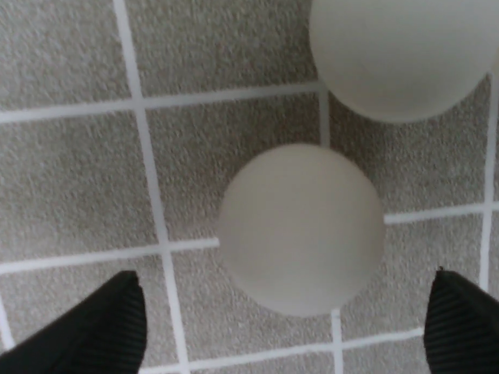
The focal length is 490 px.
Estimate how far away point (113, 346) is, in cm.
9.8
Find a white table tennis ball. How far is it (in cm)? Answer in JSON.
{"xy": [302, 227], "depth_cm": 10.6}
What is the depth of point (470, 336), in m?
0.096
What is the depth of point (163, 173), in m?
0.132
